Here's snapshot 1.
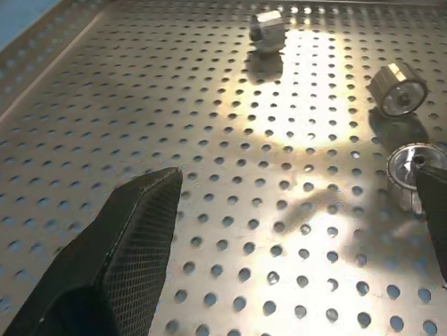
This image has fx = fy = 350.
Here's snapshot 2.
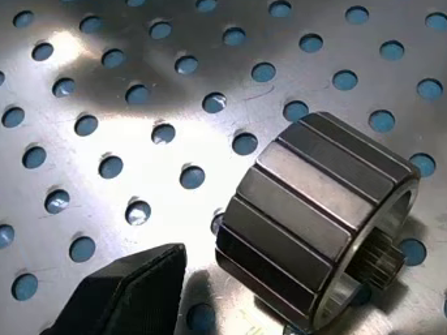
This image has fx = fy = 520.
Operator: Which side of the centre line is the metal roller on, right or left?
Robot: right
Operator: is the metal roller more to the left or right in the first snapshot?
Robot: right
